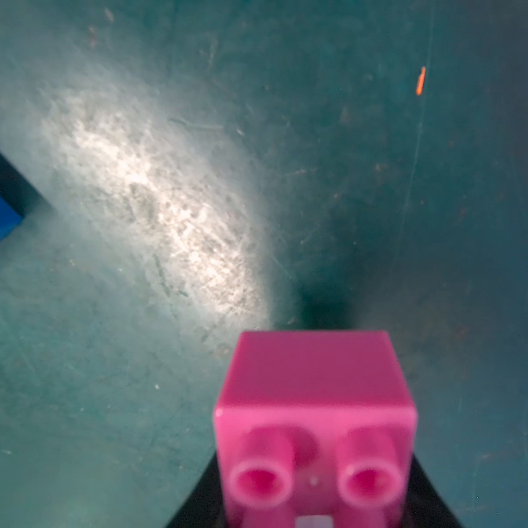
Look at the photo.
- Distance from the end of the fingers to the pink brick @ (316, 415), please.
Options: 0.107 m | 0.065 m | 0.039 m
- 0.039 m
